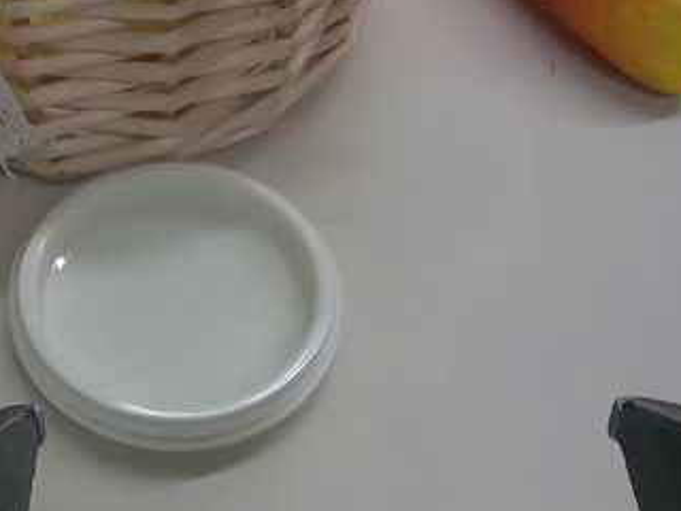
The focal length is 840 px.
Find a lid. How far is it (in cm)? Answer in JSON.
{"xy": [175, 297], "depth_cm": 21.9}
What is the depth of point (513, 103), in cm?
27.0
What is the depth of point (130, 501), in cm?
19.4
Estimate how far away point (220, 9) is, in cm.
21.4
